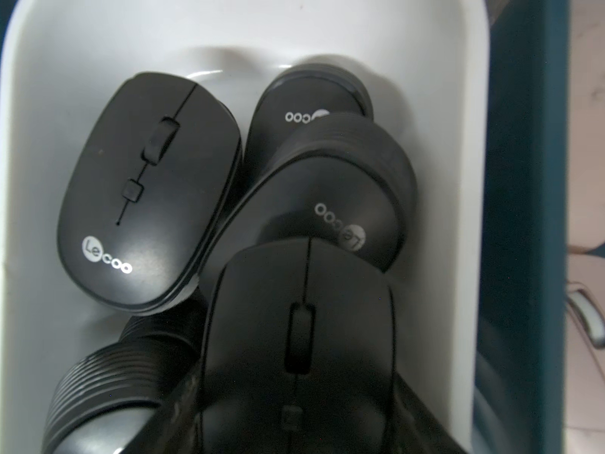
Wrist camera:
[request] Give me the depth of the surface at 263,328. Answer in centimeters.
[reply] 6.7 cm or so.
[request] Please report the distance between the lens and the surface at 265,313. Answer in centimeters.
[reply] It's about 6.8 cm away.
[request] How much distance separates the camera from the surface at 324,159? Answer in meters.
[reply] I'd say 0.078 m.
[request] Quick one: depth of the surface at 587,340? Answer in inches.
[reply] Looks like 3.7 in.
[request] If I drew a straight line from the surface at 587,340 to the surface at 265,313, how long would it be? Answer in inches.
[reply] Around 4.6 in.
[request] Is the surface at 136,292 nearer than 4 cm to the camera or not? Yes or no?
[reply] no
